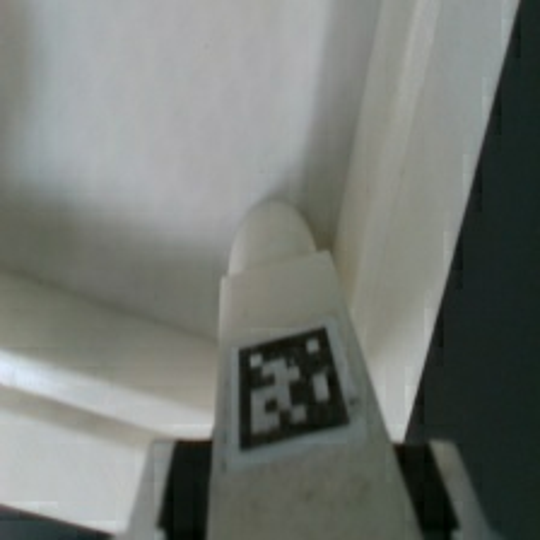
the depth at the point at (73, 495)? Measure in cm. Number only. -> 12
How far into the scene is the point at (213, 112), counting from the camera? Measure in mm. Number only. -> 126
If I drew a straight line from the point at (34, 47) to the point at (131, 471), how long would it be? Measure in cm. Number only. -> 8
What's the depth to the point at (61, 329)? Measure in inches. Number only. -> 5
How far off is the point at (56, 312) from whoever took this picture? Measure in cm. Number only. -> 13
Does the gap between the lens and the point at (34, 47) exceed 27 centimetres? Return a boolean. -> false
